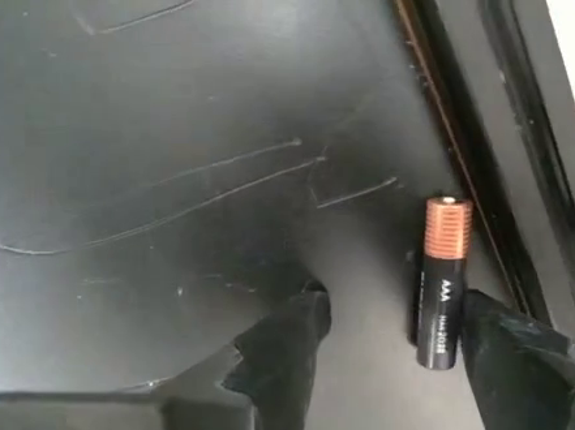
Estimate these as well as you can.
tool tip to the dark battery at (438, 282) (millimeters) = 18
